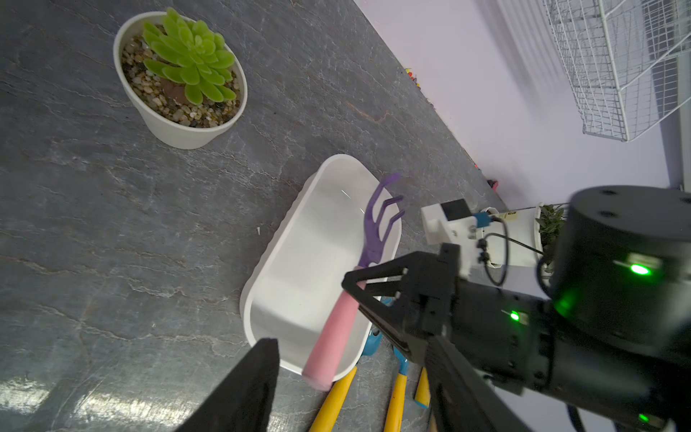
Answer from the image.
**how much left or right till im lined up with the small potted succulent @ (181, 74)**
Left 0.119m

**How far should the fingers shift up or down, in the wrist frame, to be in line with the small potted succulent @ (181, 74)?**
Up 0.093m

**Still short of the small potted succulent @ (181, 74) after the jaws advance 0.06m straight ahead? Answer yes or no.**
Yes

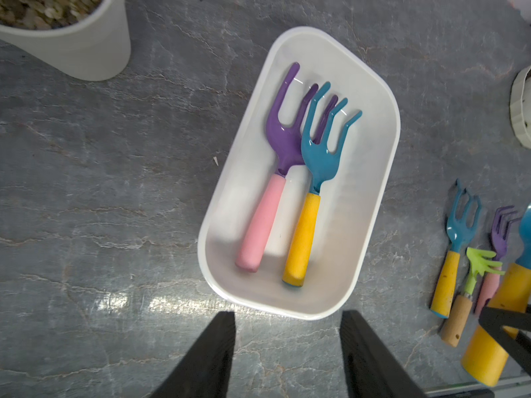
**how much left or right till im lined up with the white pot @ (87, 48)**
Left 0.129m

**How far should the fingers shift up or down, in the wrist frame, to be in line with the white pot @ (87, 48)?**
Up 0.103m

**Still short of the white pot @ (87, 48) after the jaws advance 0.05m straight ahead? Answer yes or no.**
Yes

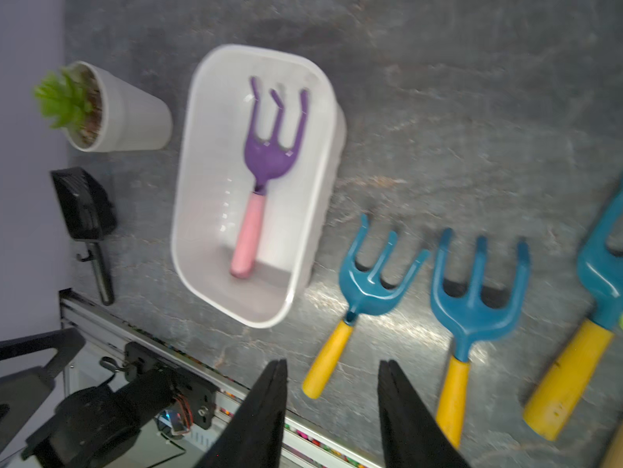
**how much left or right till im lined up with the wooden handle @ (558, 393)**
Right 0.191m

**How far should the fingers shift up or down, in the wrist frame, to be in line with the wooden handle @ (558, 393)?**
Down 0.126m

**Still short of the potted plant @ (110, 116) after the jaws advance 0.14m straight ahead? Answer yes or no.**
Yes

